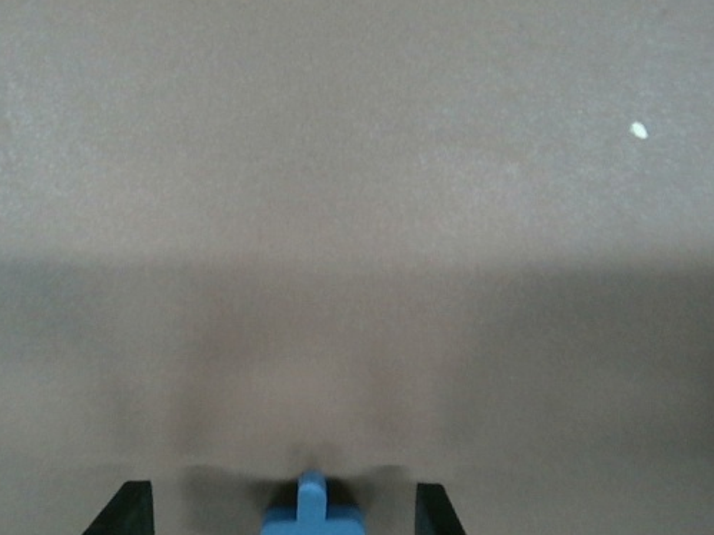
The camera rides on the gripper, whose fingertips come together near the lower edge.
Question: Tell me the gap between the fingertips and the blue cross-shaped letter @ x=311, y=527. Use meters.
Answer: 0.009 meters.

